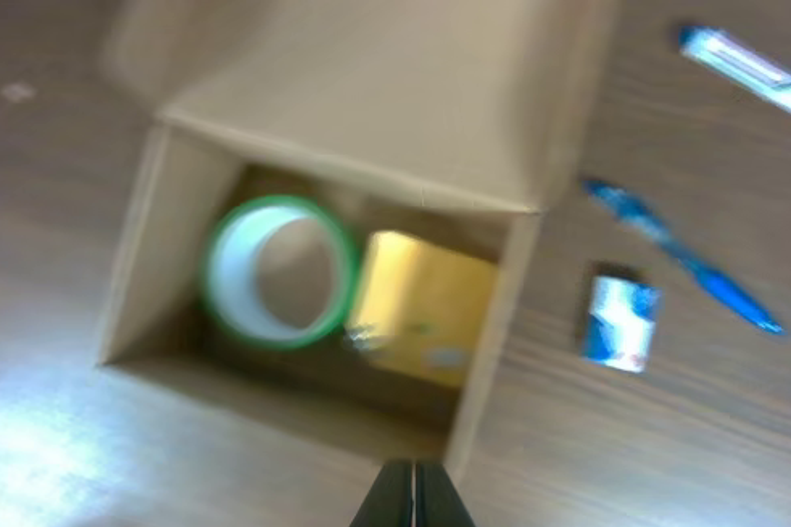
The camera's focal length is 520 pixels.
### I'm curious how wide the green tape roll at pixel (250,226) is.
The breadth of the green tape roll at pixel (250,226) is about 9.0 centimetres.

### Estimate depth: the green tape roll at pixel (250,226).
The green tape roll at pixel (250,226) has a depth from the camera of 32.0 centimetres.

